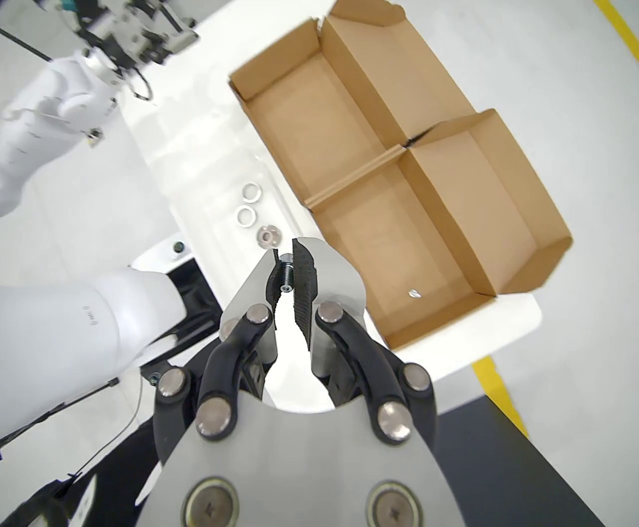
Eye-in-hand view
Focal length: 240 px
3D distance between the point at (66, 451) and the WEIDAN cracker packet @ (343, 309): No WEIDAN cracker packet visible.
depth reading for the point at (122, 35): 339 millimeters.
